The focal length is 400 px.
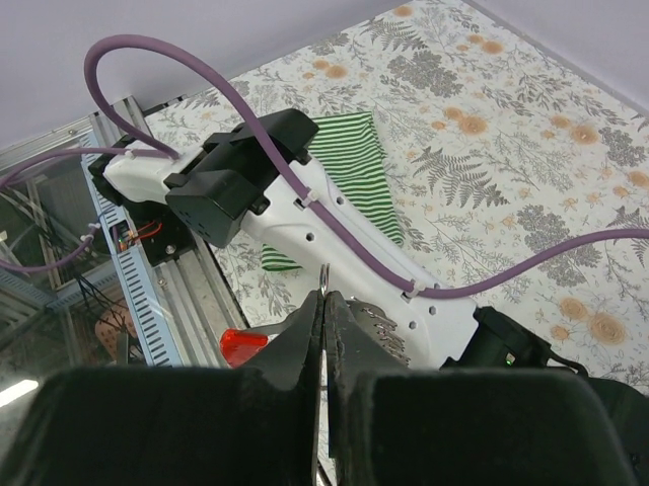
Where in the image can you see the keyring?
(325, 275)

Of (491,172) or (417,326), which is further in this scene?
(491,172)

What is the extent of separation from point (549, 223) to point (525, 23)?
1.567 feet

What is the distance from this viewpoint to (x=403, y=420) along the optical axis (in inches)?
1.24

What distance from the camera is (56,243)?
72.3 cm

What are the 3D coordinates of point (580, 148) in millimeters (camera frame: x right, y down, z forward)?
(394, -155, 614)

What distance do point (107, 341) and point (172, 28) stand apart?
2.498 feet

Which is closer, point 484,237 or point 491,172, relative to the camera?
point 484,237

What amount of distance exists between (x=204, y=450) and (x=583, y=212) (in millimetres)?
647

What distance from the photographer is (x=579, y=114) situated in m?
0.650

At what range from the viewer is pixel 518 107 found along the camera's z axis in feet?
2.198

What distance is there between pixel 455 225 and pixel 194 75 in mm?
613

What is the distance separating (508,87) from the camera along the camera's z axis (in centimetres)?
69.7

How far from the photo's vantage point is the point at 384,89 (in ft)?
2.369

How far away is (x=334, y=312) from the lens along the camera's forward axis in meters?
0.117

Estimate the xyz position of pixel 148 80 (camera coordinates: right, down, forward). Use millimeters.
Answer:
(-353, -329, 773)

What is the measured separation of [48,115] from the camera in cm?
72.6

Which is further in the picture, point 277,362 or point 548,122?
point 548,122
